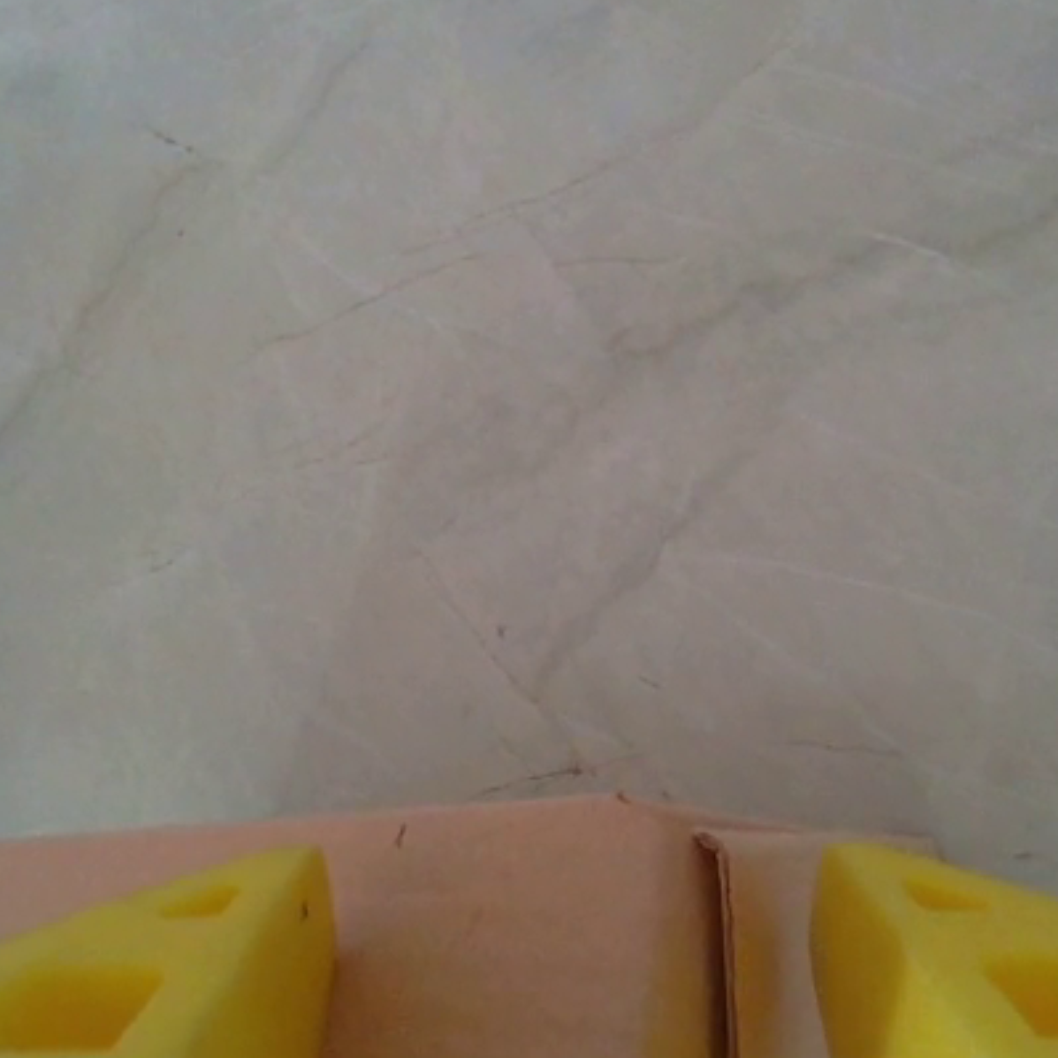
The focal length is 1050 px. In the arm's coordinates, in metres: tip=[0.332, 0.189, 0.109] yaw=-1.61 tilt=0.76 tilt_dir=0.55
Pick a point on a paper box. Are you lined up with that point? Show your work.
Paper box: pixel (515, 985)
Going straight down, the gripper lands at: (571, 900)
Offset right in the picture ≈ -0.004 m
Offset up in the picture ≈ -0.006 m
Picture right, in the arm's axes = (cos(yaw), sin(yaw)) = (cos(-1.61), sin(-1.61)) = (-0.039, -0.999)
Picture up, in the arm's axes = (-sin(yaw), cos(yaw)) = (0.999, -0.039)
Move = offset right · picture right + offset up · picture up = -0.004 · (-0.039, -0.999) + (-0.006) · (0.999, -0.039) = (-0.006, 0.004) m
Target = tip + move = (0.332, 0.189) + (-0.006, 0.004) = (0.326, 0.193) m
Distance to move = √((-0.006)² + 0.004²) = 0.007 m
Lined up (within 0.02 m)? 0.007 < 0.02, so yes
